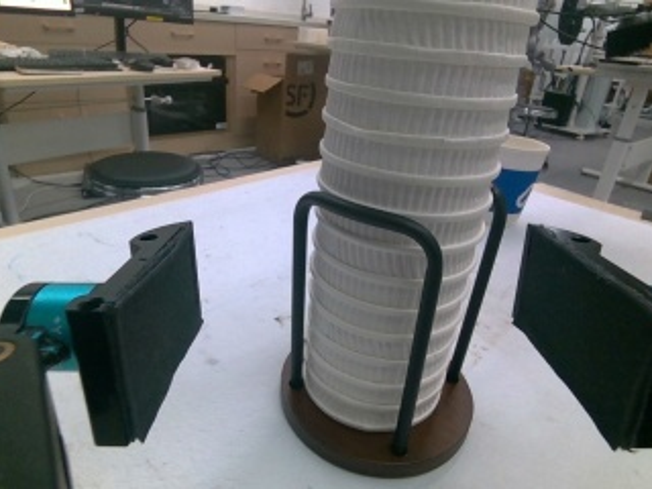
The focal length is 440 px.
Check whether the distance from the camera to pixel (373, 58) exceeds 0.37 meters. nope
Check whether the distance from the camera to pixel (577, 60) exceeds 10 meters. nope
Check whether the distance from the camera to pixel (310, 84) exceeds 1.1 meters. yep
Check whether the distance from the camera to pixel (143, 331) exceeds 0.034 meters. yep
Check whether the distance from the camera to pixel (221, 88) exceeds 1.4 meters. yep
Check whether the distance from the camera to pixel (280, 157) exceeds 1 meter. yep
